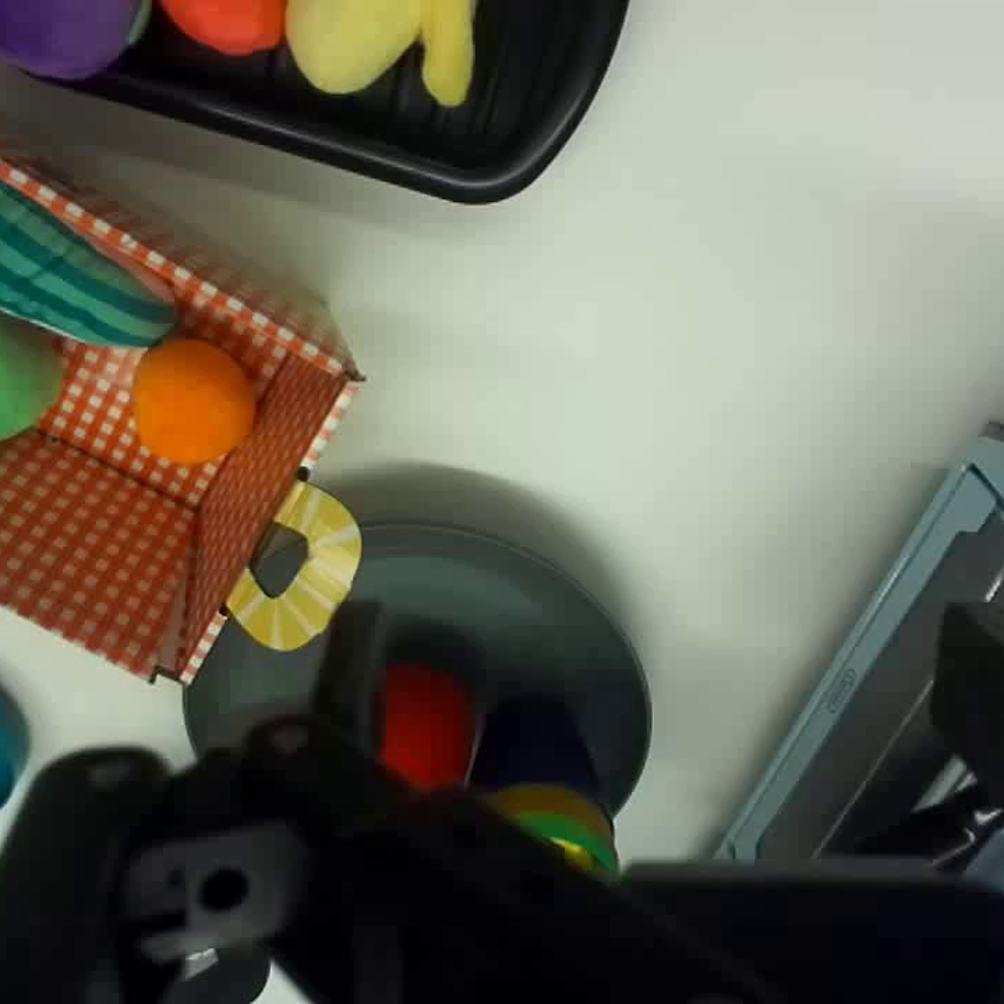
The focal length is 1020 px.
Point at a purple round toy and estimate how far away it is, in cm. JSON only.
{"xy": [41, 46], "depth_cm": 36.5}
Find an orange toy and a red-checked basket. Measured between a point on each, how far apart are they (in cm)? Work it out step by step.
Orange toy: pixel (190, 392), depth ≈ 44.7 cm
Red-checked basket: pixel (96, 534), depth ≈ 48.0 cm
Offset across the image ≈ 8.2 cm
Depth offset = 48.0 - 44.7 = 3.3 cm
Total distance = √(offset across the image² + depth offset²) = √(8.2² + 3.3²) = 8.8 cm
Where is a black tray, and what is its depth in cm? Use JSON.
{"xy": [469, 155], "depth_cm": 43.0}
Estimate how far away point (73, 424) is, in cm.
50.4
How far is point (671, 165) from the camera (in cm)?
43.8
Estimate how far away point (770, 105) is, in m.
0.424
